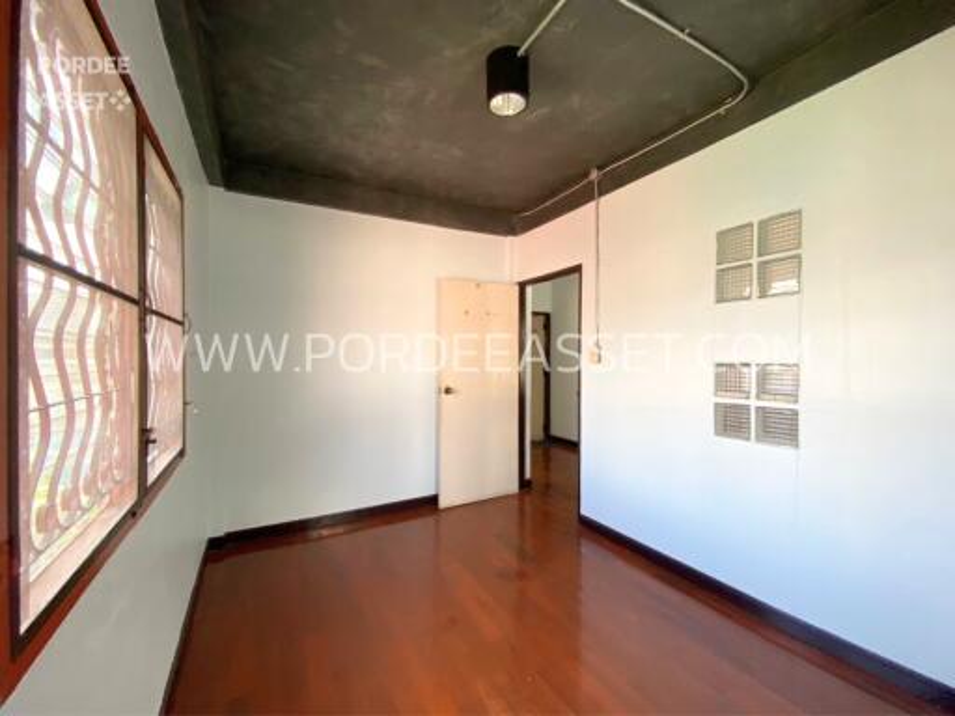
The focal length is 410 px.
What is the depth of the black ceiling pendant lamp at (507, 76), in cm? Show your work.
Endpoints: (507, 45), (507, 116)
Actual size ≈ 32.3 cm
Size in the image = 116 − 45 = 71 px
Distance = focal length × actual size ÷ size in the image = 410 × 32.3 ÷ 71 = 186.5 cm
